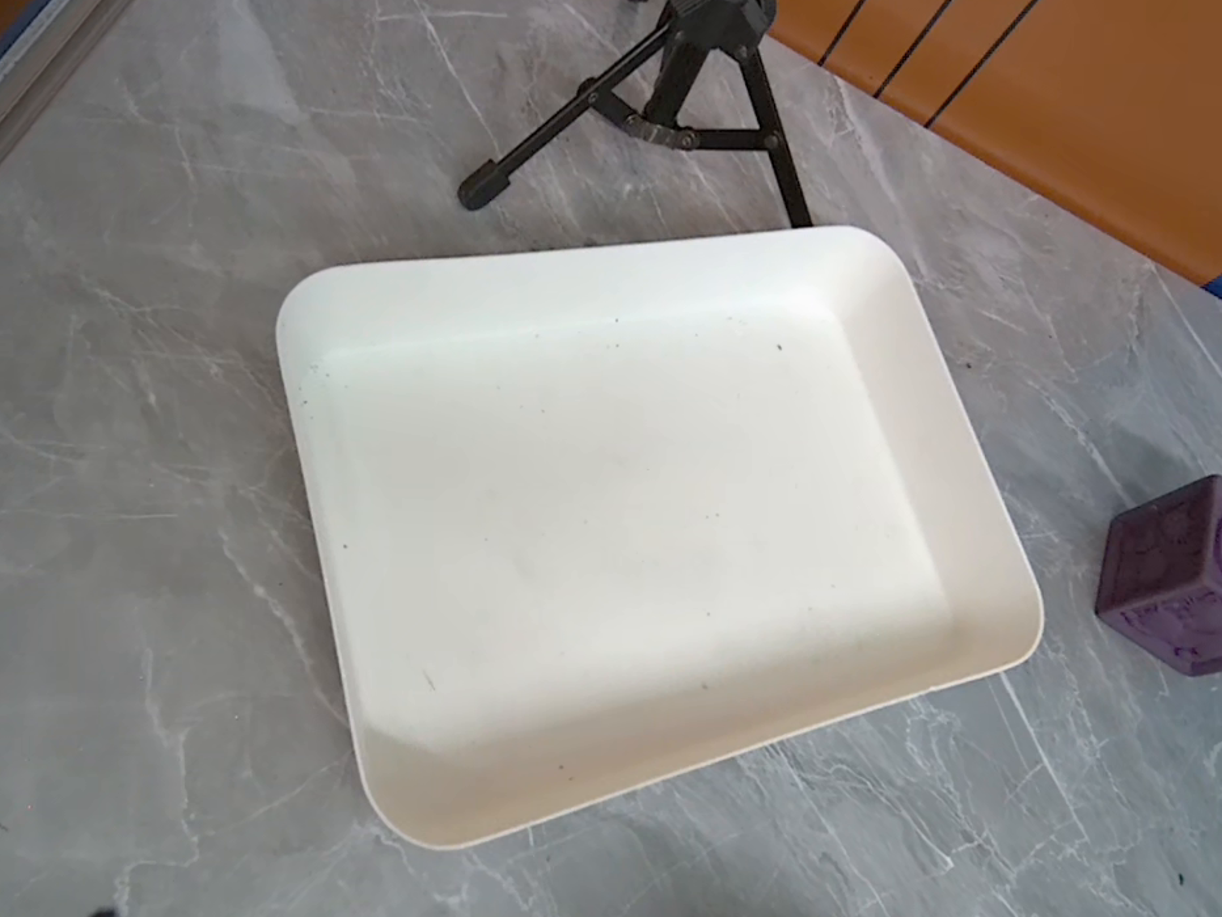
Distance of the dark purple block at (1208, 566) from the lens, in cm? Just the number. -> 36.9
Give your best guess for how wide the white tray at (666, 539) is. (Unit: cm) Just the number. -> 19.3
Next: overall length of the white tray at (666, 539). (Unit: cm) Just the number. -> 27.1
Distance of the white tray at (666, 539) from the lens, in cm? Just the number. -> 35.7
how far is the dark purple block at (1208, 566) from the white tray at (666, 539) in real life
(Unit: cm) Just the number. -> 23.0
